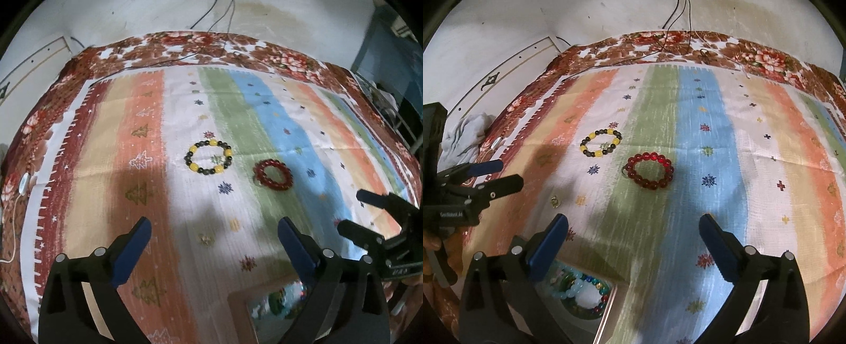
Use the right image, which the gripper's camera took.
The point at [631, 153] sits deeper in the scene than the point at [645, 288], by 12.6 cm.
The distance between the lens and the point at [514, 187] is 12.6 cm.
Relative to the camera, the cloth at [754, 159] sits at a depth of 22.8 cm.
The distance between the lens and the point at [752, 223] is 17.2 cm.
